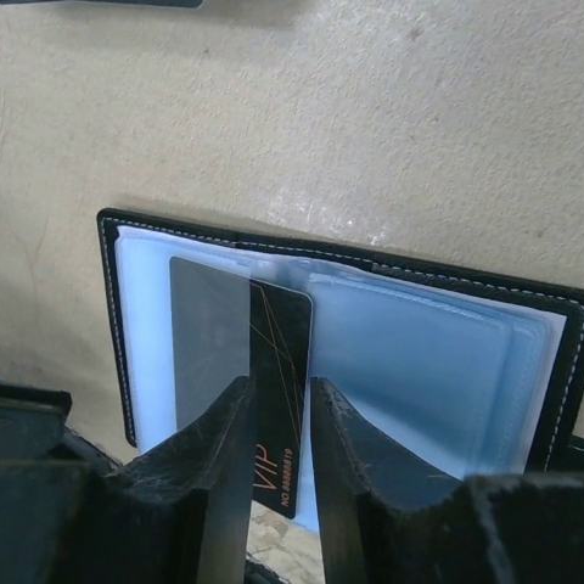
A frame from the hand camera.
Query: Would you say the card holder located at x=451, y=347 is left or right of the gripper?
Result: It's right for the card holder located at x=451, y=347.
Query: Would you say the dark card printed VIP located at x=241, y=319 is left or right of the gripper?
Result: It's left for the dark card printed VIP located at x=241, y=319.
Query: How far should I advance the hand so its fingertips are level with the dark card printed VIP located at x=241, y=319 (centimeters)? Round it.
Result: 3 centimeters from the fingertips.
